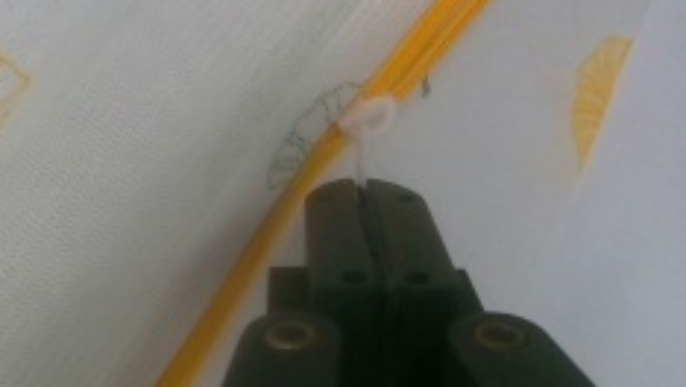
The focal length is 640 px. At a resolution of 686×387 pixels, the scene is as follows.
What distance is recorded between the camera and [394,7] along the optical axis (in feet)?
0.54

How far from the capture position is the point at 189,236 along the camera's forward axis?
0.13 metres

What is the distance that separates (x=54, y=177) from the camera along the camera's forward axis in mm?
131

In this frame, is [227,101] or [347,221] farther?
[227,101]

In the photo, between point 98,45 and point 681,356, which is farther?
point 681,356

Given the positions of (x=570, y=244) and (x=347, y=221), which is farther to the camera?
(x=570, y=244)

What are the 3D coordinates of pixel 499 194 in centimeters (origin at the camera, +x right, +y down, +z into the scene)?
(4.2, 0.0, 17.7)

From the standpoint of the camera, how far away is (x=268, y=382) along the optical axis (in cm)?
6.4

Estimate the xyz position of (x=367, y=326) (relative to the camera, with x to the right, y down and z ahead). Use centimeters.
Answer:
(0.3, 1.7, 8.2)

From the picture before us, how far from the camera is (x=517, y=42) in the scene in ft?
0.60

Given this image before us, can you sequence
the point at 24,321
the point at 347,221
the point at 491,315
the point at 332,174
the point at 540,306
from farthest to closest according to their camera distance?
the point at 540,306 → the point at 332,174 → the point at 24,321 → the point at 347,221 → the point at 491,315

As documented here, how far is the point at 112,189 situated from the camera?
13.6cm

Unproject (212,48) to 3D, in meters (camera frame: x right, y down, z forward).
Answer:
(-0.032, -0.035, 0.152)

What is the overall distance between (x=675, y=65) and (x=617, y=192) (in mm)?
54

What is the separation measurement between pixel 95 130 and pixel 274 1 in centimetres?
5.5

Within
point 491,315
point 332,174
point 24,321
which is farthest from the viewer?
point 332,174

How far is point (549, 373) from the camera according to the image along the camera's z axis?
66 millimetres

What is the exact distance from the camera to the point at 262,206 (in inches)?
5.33

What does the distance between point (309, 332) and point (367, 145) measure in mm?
85

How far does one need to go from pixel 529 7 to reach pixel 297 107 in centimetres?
8.1

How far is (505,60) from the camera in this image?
0.18 meters

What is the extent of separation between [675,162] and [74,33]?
7.15 inches
